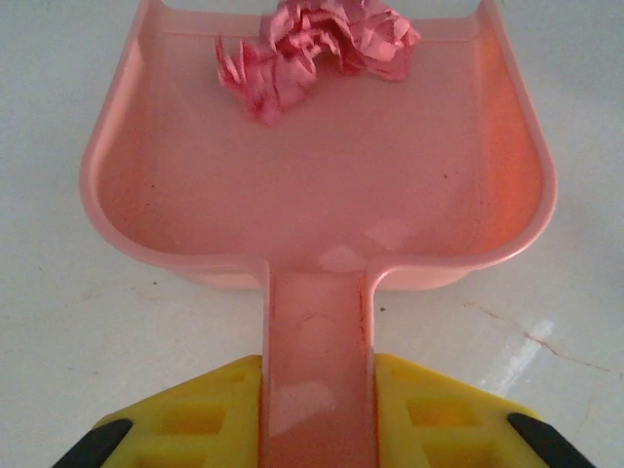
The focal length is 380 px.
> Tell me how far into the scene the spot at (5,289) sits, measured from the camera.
0.143 m
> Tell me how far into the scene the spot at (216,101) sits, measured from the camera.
0.156 m
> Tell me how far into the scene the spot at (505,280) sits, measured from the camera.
0.143 m
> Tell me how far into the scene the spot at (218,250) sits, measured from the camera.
0.139 m
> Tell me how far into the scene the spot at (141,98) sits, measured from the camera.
0.149 m
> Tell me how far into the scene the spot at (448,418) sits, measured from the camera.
0.074 m
